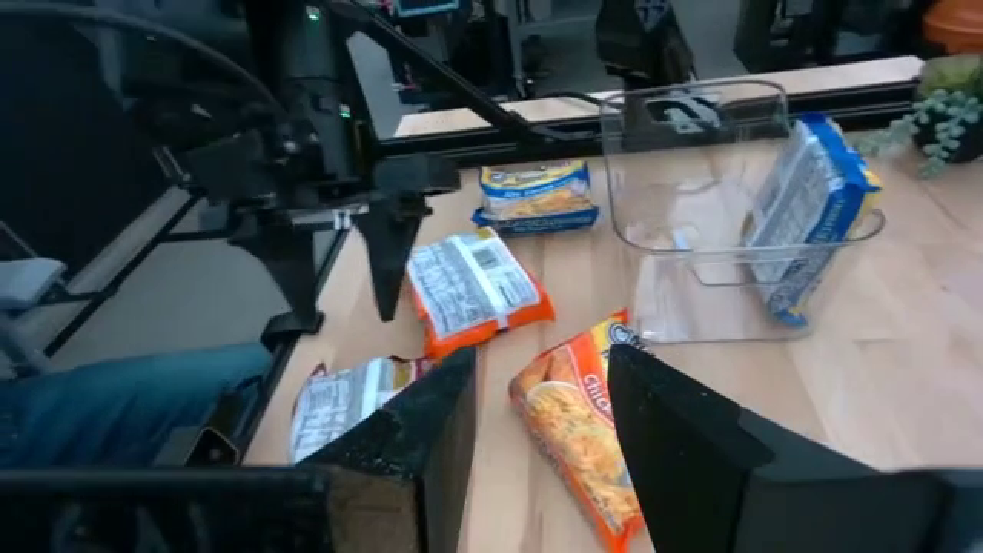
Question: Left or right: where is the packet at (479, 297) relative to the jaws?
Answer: Left

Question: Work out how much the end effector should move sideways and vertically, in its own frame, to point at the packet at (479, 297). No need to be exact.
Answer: 0.02 m left, then 0.11 m down

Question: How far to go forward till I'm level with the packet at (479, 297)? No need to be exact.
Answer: 0.30 m

